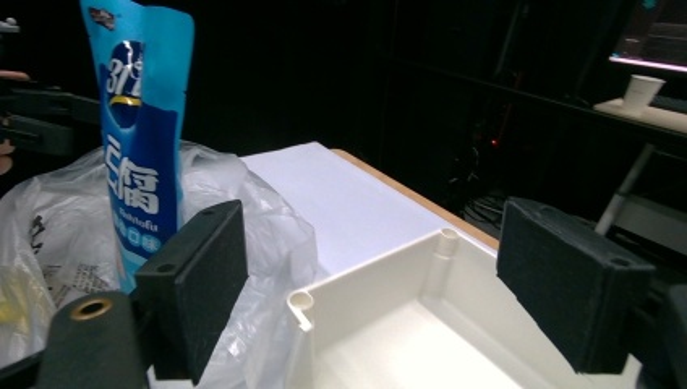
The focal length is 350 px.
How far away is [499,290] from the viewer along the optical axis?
1.039 ft

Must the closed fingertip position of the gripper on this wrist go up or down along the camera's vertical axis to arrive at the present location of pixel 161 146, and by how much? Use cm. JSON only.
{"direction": "up", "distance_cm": 3.9}

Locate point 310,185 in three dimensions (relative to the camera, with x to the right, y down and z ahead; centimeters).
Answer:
(-5.1, -1.6, 56.6)

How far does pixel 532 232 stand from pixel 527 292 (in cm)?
1.6

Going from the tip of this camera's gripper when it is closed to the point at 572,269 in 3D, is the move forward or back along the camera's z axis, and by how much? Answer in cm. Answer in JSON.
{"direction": "back", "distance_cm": 4.1}

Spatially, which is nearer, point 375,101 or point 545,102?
point 545,102

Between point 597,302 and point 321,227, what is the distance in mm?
413

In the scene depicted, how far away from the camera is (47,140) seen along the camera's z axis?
272 mm

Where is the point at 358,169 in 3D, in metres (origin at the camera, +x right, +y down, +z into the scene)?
(0.031, -0.048, 0.642)

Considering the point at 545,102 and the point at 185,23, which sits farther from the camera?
the point at 545,102

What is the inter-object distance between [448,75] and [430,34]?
457 millimetres

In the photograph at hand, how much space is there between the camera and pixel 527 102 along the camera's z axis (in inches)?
40.02

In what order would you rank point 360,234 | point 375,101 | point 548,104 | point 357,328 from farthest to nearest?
1. point 375,101
2. point 548,104
3. point 360,234
4. point 357,328

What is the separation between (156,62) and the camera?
0.656 feet

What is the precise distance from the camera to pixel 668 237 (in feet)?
4.356

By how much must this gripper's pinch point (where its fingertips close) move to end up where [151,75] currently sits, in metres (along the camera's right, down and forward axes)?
(-0.121, -0.079, 0.092)

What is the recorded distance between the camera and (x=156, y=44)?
19.8 cm

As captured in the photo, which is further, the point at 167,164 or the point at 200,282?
the point at 167,164

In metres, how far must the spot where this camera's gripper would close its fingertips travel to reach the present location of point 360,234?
0.359

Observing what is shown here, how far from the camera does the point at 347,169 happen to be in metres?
0.635

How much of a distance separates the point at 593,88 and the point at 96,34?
5.200 ft

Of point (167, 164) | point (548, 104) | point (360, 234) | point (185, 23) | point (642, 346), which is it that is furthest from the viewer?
point (548, 104)

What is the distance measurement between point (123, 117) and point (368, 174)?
43.4cm

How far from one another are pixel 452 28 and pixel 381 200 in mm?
1242

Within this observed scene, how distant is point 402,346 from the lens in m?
0.319

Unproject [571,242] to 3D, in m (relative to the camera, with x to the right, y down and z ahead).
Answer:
(0.048, 0.010, 0.073)

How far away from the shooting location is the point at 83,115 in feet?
1.170
